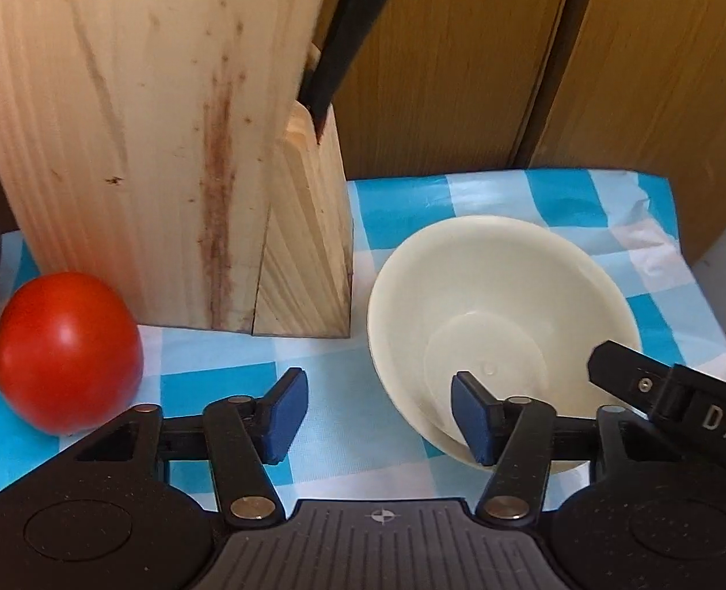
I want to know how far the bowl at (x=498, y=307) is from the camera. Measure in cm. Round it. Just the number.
19
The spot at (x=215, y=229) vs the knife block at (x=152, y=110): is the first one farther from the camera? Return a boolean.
True
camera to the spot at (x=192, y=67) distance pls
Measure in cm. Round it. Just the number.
9
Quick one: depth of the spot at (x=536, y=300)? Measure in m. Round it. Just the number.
0.19
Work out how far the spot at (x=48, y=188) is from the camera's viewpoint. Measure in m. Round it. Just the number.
0.12
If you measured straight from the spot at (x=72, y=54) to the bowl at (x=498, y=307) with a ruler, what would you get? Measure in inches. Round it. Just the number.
8
